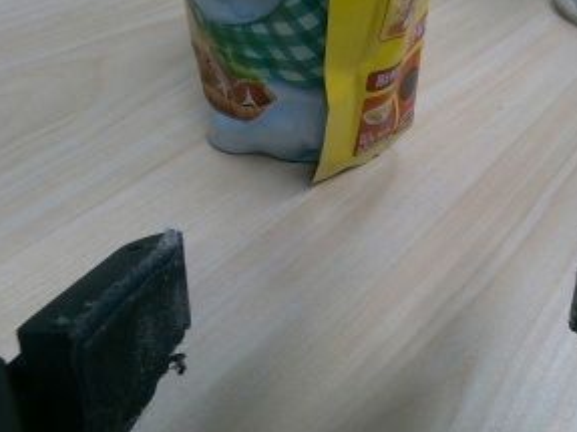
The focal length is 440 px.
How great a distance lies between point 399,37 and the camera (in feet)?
0.370

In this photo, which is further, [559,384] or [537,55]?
[537,55]

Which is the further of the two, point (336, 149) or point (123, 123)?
point (123, 123)

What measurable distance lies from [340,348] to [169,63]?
0.140m

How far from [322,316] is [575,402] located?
80 mm

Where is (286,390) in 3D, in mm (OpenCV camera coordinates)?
(0, 48, 120)

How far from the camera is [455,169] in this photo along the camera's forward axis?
0.166 m

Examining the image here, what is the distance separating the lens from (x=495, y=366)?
0.124m

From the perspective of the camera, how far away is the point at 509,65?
205 millimetres

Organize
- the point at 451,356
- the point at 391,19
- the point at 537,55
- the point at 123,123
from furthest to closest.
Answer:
the point at 537,55
the point at 123,123
the point at 451,356
the point at 391,19

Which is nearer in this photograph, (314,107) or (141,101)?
(314,107)

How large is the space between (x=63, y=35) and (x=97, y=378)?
0.183 meters

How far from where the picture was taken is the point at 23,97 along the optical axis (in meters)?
0.178

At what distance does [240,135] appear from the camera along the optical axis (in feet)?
0.494

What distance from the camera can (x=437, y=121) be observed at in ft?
0.593

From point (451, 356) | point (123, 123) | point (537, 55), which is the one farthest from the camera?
point (537, 55)

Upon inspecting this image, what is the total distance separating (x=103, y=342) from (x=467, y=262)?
0.385 feet

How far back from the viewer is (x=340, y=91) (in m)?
0.118

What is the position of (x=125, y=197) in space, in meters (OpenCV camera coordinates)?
(-0.054, -0.006, 0.154)

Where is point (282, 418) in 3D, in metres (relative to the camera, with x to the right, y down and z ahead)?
(-0.001, 0.054, 0.116)

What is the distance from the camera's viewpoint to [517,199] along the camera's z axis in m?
0.159

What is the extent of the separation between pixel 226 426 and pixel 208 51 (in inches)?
4.20

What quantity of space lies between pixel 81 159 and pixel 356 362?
117mm
